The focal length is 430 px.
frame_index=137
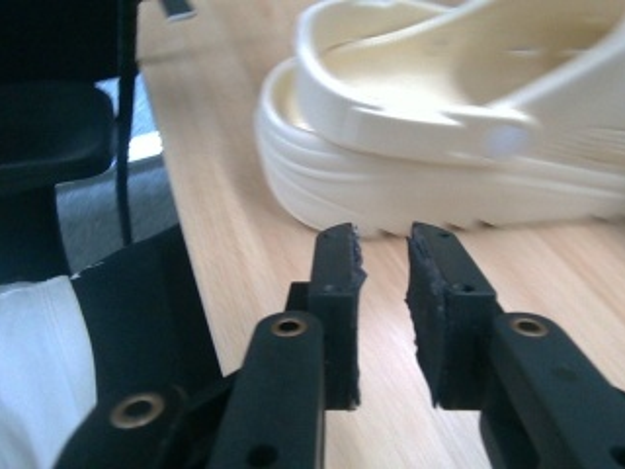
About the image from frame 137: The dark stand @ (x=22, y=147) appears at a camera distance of 10.5 inches.
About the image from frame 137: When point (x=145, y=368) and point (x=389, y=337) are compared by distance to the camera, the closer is point (x=389, y=337).
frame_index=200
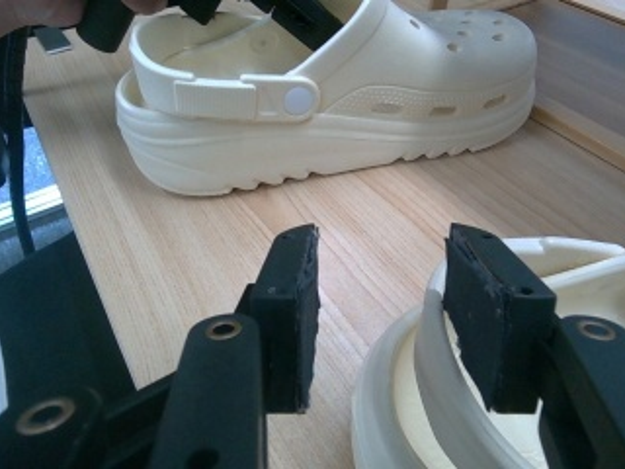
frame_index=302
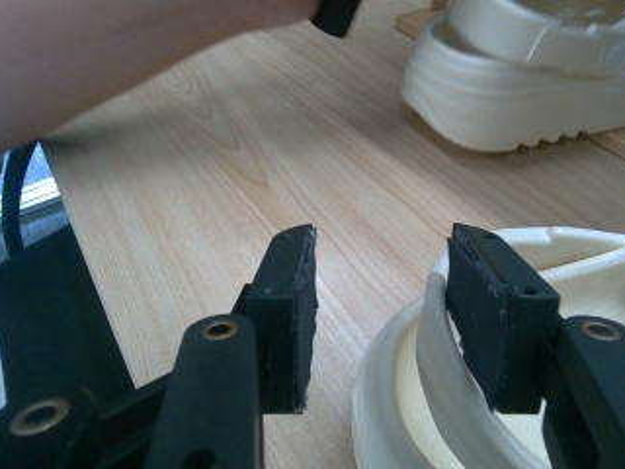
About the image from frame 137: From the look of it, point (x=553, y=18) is 7.6 inches from the camera.
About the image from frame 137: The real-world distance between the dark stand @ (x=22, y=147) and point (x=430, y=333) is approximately 10.9 inches.
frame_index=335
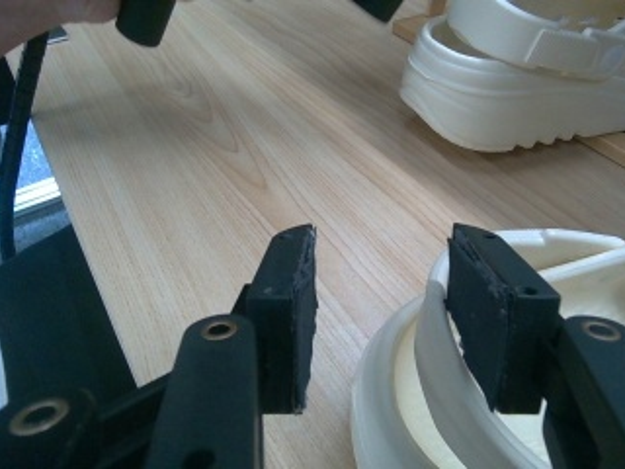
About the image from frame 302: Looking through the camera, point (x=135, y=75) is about 9.4 inches away.
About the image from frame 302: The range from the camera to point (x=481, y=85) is 8.9 inches.
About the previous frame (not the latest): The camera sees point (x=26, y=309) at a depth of 10.9 inches.
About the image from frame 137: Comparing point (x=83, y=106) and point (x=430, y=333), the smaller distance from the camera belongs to point (x=430, y=333).
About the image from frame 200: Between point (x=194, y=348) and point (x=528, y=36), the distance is 11.1 inches.
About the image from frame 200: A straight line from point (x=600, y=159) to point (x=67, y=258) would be 14.7 inches long.
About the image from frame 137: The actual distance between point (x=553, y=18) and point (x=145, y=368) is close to 10.7 inches.
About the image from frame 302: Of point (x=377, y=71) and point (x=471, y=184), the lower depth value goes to point (x=471, y=184).
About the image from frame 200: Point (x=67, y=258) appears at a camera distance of 12.3 inches.
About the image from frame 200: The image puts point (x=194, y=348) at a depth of 2.7 inches.
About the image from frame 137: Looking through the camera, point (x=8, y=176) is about 10.2 inches away.
